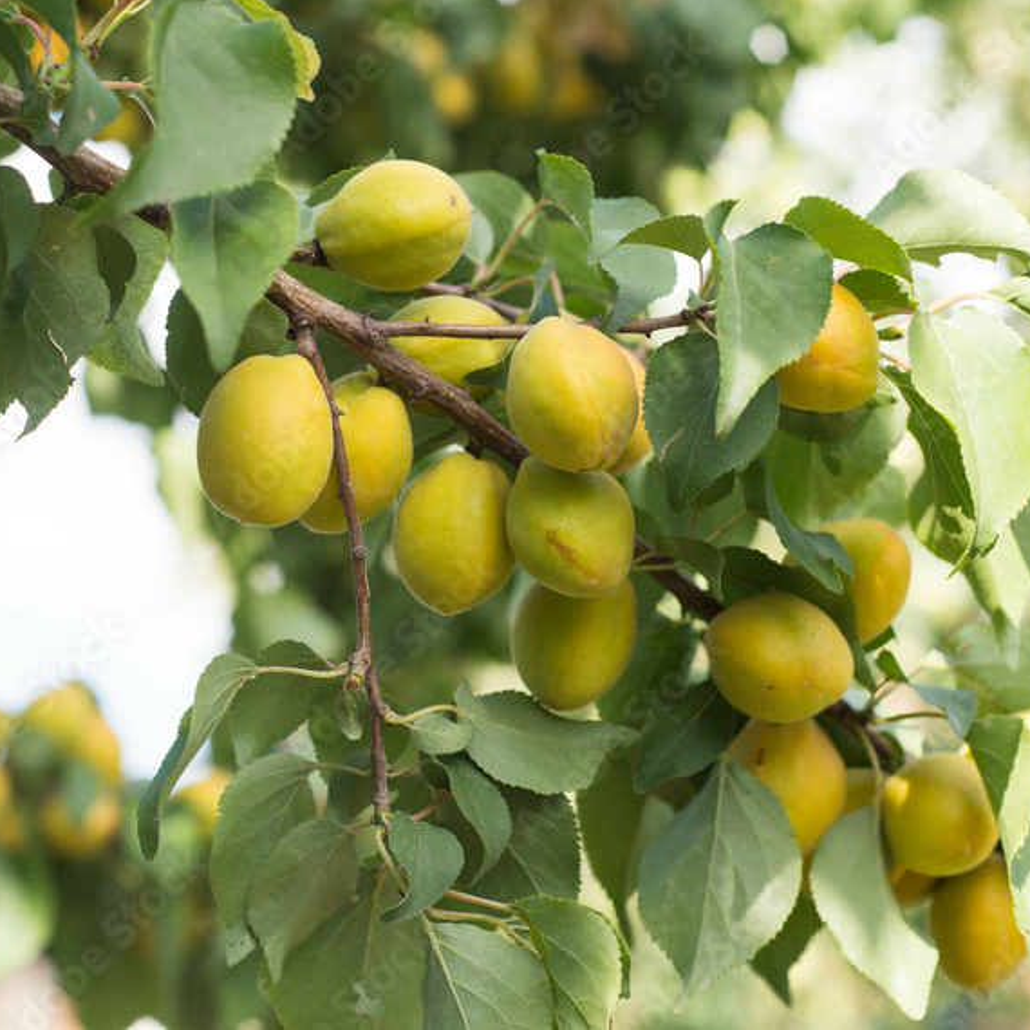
Give me the width of the small unripe fruit located at column 264, row 441, please. In millimetres, please. Around 32 mm
